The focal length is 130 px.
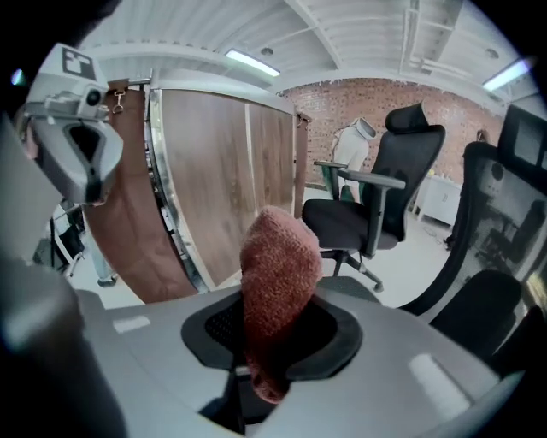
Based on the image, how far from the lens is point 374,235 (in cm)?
42.5

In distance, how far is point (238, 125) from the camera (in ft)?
1.45

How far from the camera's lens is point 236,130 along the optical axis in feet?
1.45

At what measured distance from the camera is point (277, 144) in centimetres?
63.5

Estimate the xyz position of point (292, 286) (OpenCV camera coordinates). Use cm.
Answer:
(1.0, 3.5, 6.4)

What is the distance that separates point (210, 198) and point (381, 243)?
760mm

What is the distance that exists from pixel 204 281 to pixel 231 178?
19.23 inches

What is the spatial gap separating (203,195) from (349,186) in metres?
1.81

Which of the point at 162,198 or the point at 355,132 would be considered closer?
the point at 162,198

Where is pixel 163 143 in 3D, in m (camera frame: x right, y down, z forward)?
(-0.326, -0.226, 0.277)

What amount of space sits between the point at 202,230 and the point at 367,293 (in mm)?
529

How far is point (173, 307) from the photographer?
51 millimetres

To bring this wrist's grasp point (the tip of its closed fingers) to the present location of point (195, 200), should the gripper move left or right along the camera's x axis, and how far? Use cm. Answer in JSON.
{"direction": "left", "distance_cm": 27.5}

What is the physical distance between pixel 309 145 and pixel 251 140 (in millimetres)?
2639

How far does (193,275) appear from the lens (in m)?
0.64

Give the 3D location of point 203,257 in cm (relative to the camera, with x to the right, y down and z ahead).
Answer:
(-30.4, 16.2, 50.3)

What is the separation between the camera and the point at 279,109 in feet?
1.79

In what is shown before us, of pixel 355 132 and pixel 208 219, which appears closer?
pixel 208 219

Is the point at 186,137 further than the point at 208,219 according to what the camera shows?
No

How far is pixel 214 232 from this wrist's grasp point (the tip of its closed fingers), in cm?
47.8

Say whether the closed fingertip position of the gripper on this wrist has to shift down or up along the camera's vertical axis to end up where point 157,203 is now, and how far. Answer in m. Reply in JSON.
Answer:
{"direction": "up", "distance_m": 0.110}

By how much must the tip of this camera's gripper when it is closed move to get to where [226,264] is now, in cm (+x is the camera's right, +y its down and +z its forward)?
(-23.9, 17.3, 50.7)

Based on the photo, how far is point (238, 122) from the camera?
43.7cm

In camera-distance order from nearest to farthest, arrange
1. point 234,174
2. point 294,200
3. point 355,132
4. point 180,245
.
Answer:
point 180,245, point 234,174, point 294,200, point 355,132

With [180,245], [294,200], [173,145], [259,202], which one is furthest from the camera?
[294,200]

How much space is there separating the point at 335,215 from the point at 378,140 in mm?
2359

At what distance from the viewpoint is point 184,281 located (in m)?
0.47
